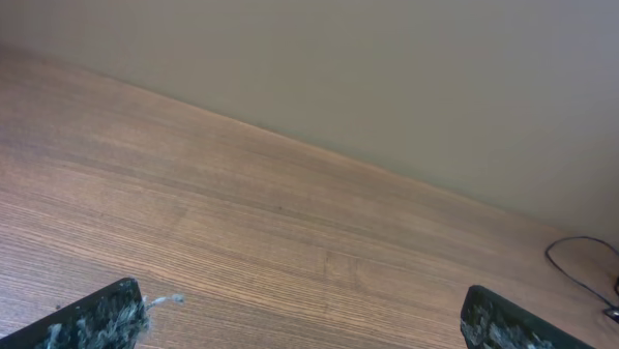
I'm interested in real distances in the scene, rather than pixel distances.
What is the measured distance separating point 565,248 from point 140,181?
29.37 inches

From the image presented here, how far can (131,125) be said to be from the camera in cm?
47.6

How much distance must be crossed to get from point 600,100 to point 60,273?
81.6 centimetres

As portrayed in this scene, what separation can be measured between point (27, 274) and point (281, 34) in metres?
0.47

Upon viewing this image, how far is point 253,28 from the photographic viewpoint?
55.4cm

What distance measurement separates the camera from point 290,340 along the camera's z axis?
27.8 centimetres

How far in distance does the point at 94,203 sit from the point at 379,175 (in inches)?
17.82

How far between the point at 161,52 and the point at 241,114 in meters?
0.17

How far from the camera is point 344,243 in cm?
41.4

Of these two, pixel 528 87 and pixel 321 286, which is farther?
pixel 528 87

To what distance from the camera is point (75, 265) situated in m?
0.27

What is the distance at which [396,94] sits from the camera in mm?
601

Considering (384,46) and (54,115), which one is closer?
(54,115)

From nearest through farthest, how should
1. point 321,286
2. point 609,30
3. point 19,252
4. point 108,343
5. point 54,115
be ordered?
point 108,343
point 19,252
point 321,286
point 54,115
point 609,30

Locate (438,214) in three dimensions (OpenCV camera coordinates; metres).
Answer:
(0.220, 0.069, 0.571)

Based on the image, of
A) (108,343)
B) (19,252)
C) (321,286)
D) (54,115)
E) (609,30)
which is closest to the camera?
(108,343)

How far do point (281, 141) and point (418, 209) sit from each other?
0.874ft

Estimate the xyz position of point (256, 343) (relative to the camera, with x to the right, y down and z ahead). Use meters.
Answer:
(-0.043, 0.135, 0.266)

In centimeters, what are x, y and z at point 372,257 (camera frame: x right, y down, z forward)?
(7.7, 10.2, 41.1)

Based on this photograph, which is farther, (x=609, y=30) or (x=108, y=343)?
(x=609, y=30)

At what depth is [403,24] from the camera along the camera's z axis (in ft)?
1.79

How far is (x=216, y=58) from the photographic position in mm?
578

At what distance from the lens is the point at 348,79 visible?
590mm
